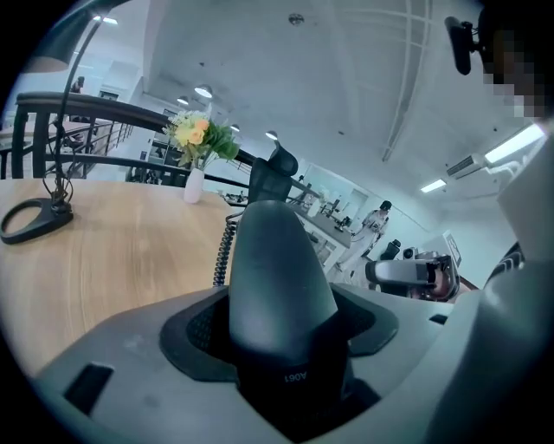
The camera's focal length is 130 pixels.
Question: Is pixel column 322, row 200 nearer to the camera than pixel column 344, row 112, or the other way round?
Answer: pixel column 322, row 200

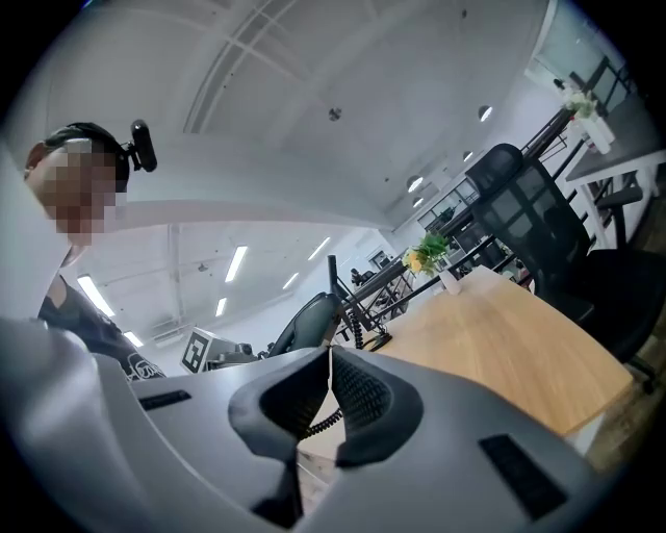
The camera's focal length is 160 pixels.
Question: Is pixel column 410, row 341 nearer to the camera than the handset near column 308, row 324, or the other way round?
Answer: handset near column 308, row 324

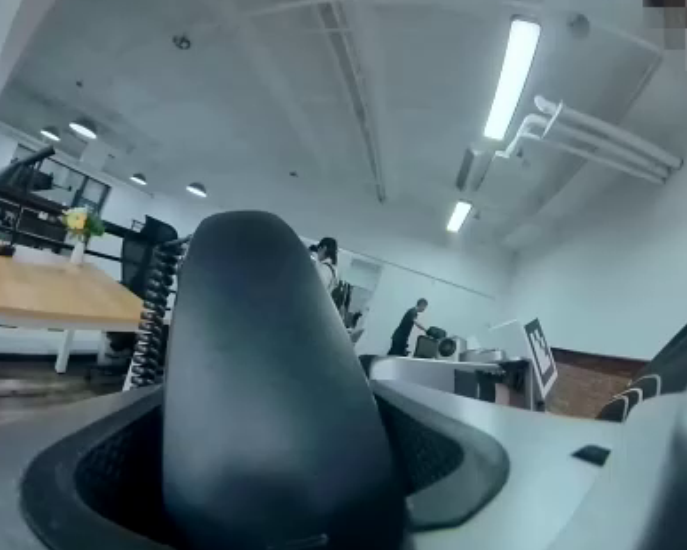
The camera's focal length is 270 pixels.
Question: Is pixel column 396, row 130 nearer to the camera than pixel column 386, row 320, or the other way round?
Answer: pixel column 396, row 130

